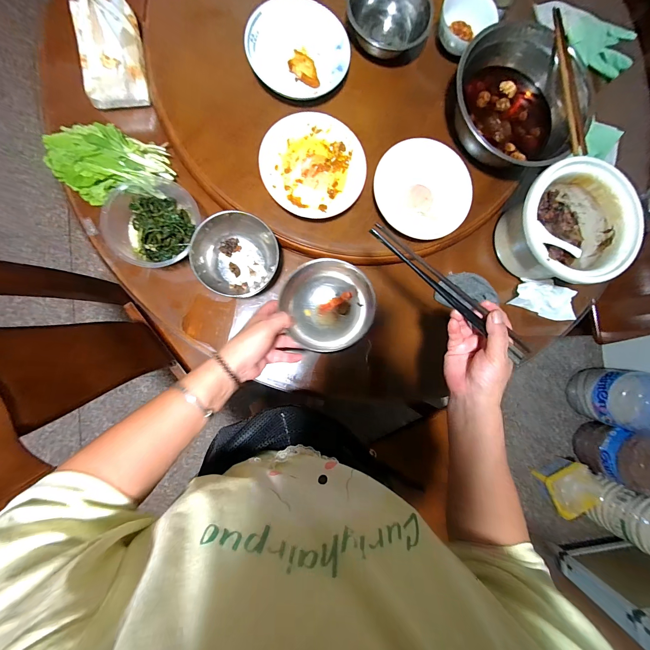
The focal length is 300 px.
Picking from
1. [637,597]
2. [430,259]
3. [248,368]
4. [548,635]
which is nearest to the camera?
[548,635]

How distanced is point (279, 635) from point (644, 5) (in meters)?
1.96

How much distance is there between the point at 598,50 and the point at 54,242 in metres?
1.80

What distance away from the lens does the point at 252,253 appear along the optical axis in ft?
1.80

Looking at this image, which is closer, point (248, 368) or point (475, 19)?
point (248, 368)

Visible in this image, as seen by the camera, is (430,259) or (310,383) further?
(430,259)

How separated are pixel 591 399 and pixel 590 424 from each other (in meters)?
0.13

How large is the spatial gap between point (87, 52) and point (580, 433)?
1.98m

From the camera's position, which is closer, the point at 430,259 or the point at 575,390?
the point at 430,259

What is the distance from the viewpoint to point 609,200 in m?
0.53

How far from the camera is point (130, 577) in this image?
0.668 feet

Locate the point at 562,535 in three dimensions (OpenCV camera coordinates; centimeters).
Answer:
(100.8, 89.0, 125.3)

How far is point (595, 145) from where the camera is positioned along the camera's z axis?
23.22 inches

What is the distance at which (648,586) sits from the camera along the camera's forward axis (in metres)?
1.03

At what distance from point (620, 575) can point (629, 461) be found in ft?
1.37

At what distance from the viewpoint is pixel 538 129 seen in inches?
21.82

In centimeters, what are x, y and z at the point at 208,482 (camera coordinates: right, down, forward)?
(-10.8, 14.6, 27.4)

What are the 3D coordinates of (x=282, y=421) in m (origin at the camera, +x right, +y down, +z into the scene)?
(-0.057, 0.128, 0.390)

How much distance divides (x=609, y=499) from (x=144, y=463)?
166.5 cm

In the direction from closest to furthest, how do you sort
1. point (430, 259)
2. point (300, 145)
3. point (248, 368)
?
point (248, 368) < point (300, 145) < point (430, 259)

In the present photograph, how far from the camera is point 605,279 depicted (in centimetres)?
48.6

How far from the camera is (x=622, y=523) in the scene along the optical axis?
1.11 meters

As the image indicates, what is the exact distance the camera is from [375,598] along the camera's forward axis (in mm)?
201
